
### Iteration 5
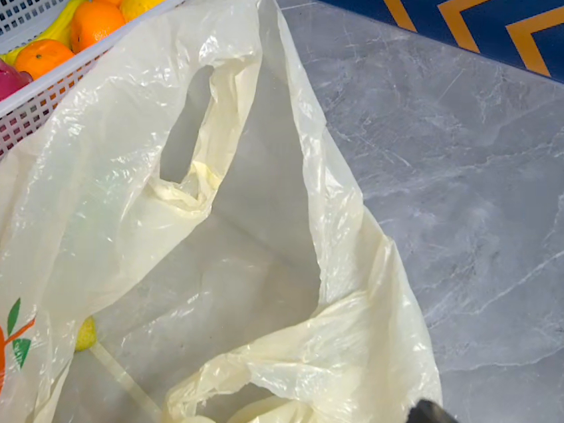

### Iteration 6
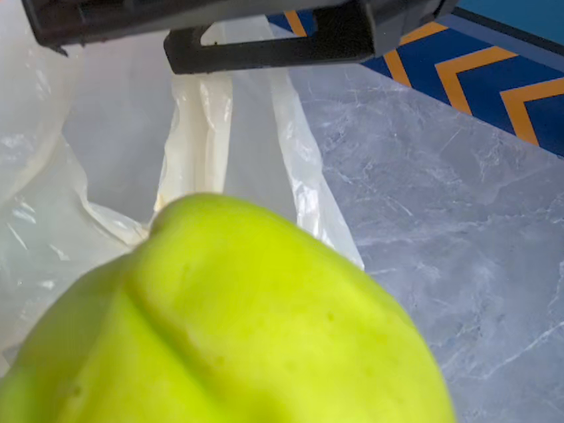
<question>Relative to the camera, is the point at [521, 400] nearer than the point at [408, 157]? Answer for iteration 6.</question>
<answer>Yes.</answer>
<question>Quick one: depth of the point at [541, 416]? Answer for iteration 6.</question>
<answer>36.7 cm.</answer>
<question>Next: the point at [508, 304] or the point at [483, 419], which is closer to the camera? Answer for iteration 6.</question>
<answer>The point at [483, 419].</answer>
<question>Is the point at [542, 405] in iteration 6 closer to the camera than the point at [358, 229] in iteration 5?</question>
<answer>No.</answer>
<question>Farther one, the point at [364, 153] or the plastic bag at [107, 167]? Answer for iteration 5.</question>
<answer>The point at [364, 153].</answer>
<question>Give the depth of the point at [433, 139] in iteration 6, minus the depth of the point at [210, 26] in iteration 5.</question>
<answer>31.4 cm.</answer>
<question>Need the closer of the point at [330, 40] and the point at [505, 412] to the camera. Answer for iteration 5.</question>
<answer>The point at [505, 412].</answer>
